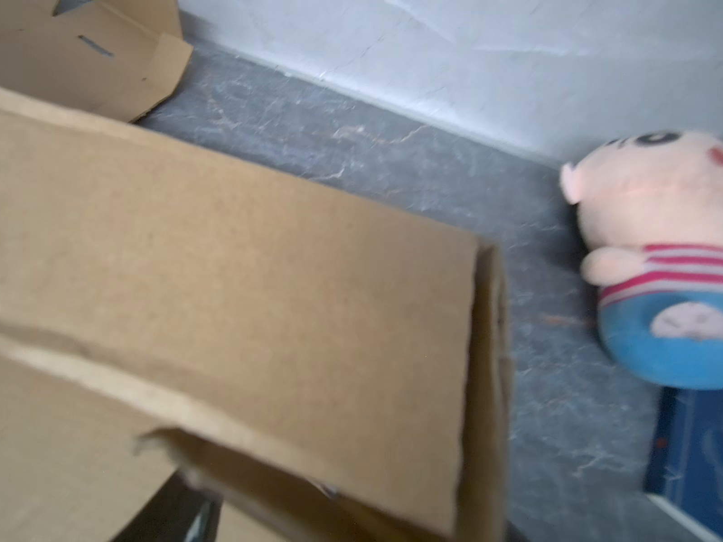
the plush doll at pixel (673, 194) from fingertips, gripper axes ... 0.226 m right, 0.041 m up, 0.129 m forward
jaw alignment to the cardboard at pixel (101, 59) ... 0.231 m left, 0.132 m up
axial distance tip to the cardboard at pixel (101, 59) ... 0.327 m
